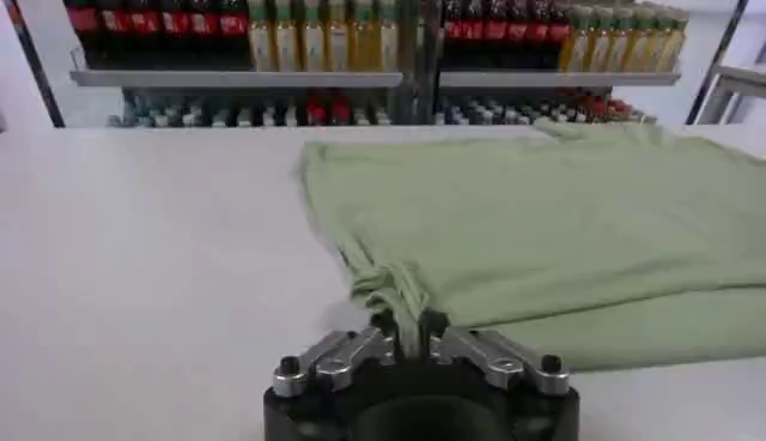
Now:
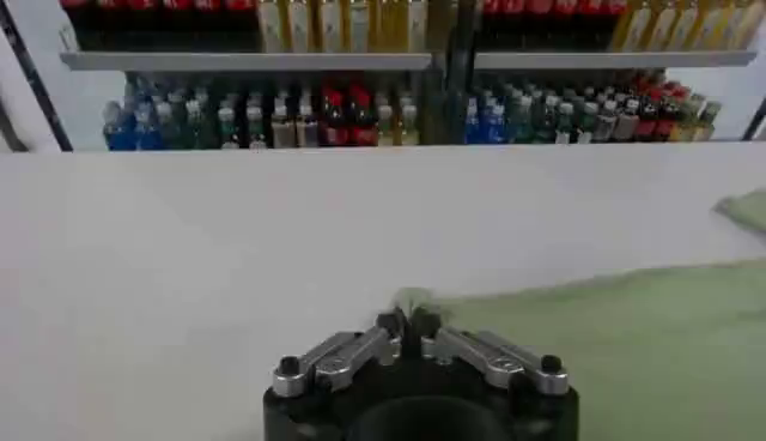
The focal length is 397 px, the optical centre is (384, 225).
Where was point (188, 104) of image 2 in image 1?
[184, 118]
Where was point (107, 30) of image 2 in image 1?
[113, 51]
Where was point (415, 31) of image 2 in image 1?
[388, 54]
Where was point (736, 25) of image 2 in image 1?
[661, 52]
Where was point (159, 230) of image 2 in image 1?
[190, 172]
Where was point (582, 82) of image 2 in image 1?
[538, 100]
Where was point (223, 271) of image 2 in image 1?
[240, 191]
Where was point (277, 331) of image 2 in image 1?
[281, 219]
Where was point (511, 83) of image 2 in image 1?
[475, 100]
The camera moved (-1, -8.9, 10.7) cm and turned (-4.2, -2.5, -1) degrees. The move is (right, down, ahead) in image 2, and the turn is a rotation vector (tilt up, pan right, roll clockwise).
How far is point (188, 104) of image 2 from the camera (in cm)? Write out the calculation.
Match in image 1: (184, 118)
Lens distortion: small
Corrected for the turn = (184, 118) rotated by (4.2, 2.5, 1) degrees = (203, 85)
Parallax in y = 85 − 104 = -19 px
Pixels from centre = 85 − 225 = -140 px
Depth = (focal length × move down − pixels from centre × move ahead) / parallax = (397 × (-8.9) − (-140) × 10.7) / (-19) = (-3533.3 − (-1498)) / (-19) = -2035.3 / (-19) = 107.1 cm
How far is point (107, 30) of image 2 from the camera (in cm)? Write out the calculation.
Match in image 1: (113, 51)
Lens distortion: small
Corrected for the turn = (113, 51) rotated by (4.2, 2.5, 1) degrees = (132, 16)
Parallax in x = 132 − 107 = 25 px
Pixels from centre = 132 − 384 = -252 px
Depth = (focal length × move right − pixels from centre × move ahead) / parallax = (397 × (-1) − (-252) × 10.7) / 25 = (-397 − (-2696.4)) / 25 = 2299.4 / 25 = 92.0 cm
